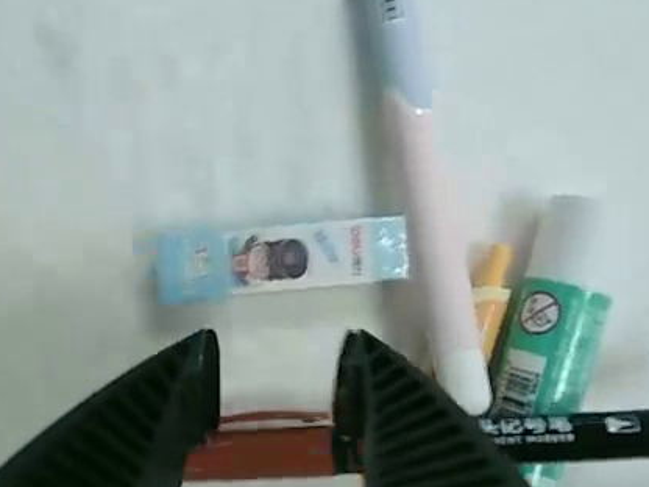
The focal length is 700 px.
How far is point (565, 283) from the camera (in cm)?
16.8
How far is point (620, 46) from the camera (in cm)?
18.8
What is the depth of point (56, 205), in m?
0.187
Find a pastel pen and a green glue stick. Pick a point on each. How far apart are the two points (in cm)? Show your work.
Pastel pen: pixel (439, 269), depth ≈ 16.9 cm
Green glue stick: pixel (560, 309), depth ≈ 16.8 cm
Difference in the image plane ≈ 3.0 cm
Depth difference = 16.9 - 16.8 = 0.1 cm
Straight-line distance = sqrt(difference in the image plane^2 + depth difference^2) = sqrt(3.0^2 + 0.1^2) = 3.0 cm
